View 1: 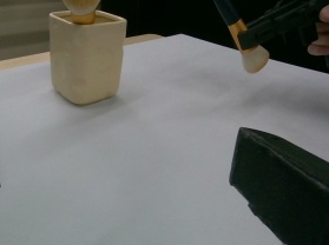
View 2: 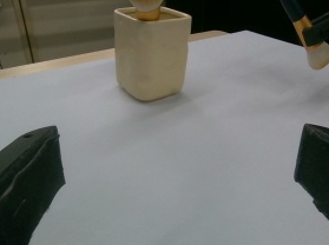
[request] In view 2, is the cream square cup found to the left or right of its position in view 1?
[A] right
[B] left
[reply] [A]
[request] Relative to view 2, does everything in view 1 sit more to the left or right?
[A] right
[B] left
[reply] [B]
